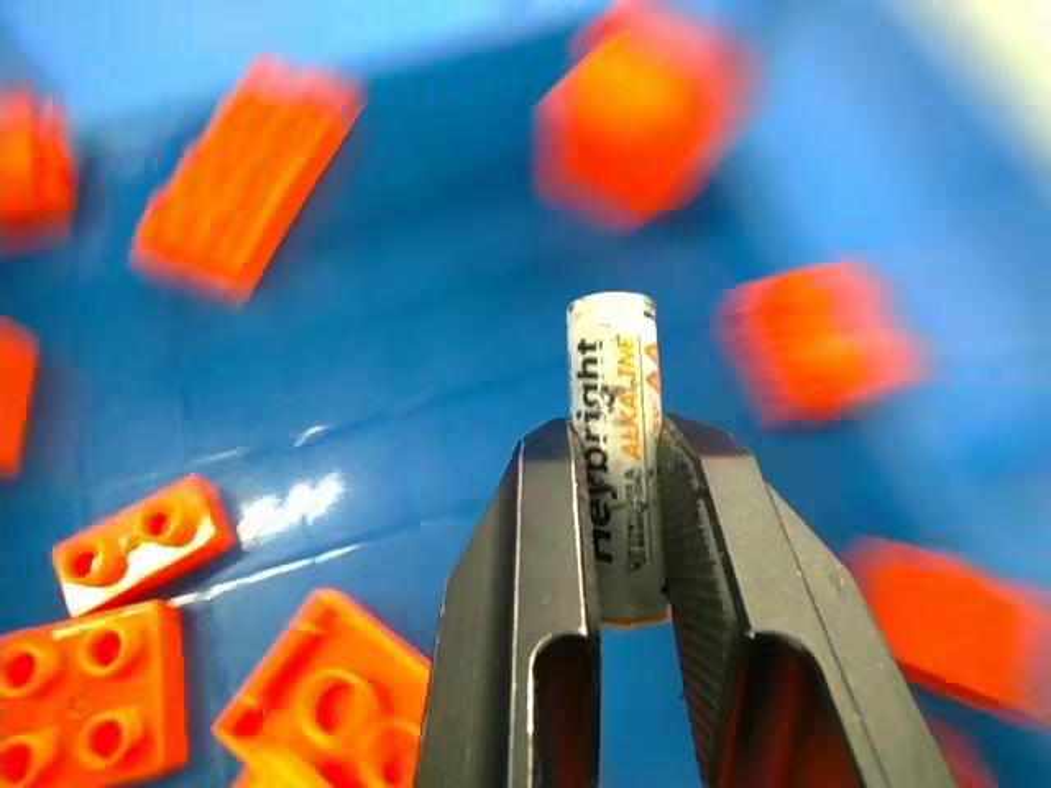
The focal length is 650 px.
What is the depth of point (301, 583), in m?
0.14
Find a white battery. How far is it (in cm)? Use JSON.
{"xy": [616, 445], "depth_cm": 8.8}
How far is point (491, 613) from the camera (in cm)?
6.2
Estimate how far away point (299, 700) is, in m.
0.12
